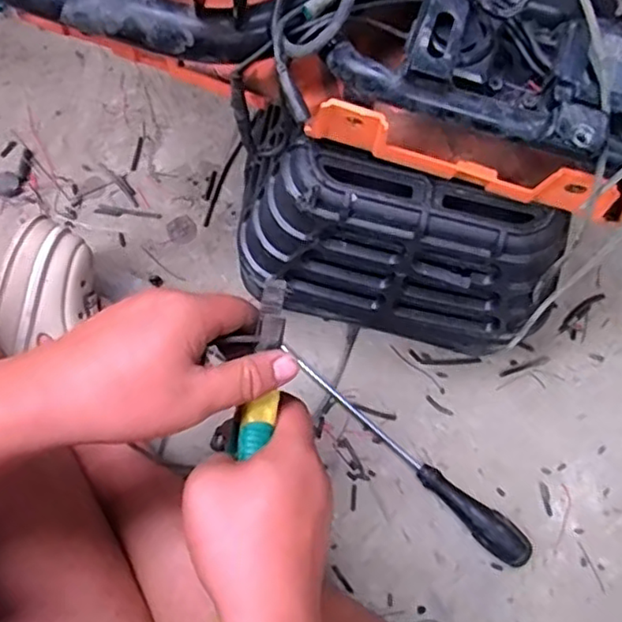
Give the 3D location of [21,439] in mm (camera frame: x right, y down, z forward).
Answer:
(-136, 60, 295)

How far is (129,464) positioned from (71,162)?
0.331 m

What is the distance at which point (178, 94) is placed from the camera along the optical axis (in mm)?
677

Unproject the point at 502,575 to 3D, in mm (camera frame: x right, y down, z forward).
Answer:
(173, 238, 568)

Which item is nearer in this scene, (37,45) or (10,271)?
(10,271)

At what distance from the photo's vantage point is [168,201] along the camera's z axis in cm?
64.9

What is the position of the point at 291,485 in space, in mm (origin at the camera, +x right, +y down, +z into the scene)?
(-10, 91, 327)

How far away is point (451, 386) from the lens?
1.984 ft

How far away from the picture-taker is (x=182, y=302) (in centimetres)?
33.4

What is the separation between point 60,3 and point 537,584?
1.932 ft

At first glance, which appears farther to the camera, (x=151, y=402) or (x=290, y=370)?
(x=290, y=370)

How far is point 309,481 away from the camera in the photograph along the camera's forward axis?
33.5 centimetres

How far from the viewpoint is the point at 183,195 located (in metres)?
0.650

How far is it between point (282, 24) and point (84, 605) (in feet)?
1.265

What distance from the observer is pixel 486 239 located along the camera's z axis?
1.365ft

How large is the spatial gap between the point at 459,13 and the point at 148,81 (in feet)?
1.429

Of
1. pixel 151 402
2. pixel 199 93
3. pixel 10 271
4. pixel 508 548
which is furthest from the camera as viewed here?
pixel 199 93

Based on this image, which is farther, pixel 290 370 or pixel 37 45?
pixel 37 45

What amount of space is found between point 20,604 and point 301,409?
8.45 inches

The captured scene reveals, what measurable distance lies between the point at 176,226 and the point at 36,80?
232 millimetres

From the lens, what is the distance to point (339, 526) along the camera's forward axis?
22.62 inches

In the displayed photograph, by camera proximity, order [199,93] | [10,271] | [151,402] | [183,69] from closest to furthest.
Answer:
[151,402] < [183,69] < [10,271] < [199,93]

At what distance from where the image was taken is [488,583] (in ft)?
1.850
